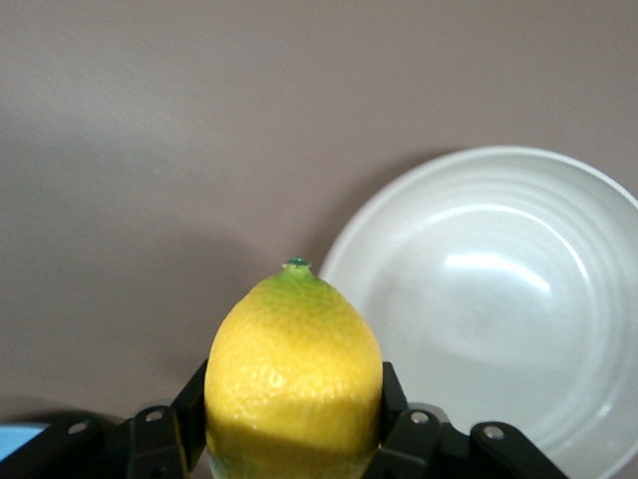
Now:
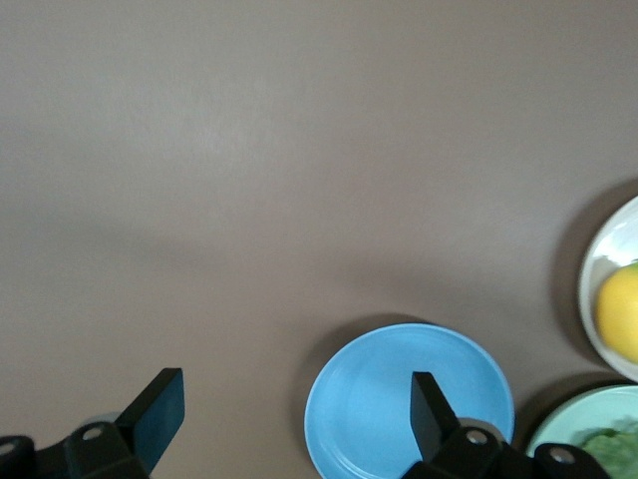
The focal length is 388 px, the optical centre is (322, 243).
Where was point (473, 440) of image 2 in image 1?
on the gripper
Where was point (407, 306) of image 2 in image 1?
[41, 386]
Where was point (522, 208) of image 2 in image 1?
[222, 212]
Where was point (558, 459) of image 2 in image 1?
on the gripper
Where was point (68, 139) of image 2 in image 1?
out of view
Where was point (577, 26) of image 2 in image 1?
out of view
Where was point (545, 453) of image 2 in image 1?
on the gripper
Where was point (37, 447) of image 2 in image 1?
on the gripper
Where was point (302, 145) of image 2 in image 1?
out of view
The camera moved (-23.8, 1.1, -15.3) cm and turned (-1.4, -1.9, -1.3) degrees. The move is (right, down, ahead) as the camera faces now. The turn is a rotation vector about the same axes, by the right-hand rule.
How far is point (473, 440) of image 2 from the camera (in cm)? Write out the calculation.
In image 1: it moves with the camera, so can't triangulate
Depth by eye ≈ 10.3 cm
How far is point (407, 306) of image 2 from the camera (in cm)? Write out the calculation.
In image 1: (41, 386)
Lens distortion: small
Corrected for the turn = (41, 386) rotated by (1.4, 1.9, 1.3) degrees = (59, 366)
Shift in x = 59 - 407 = -348 px
Pixels from centre = 59 - 322 = -263 px
Depth = (focal length × move right - pixels from centre × move ahead) / shift = (388 × (-23.8) - (-263) × (-15.3)) / (-348) = (-9234.4 - 4023.9) / (-348) = -13258.3 / (-348) = 38.1 cm
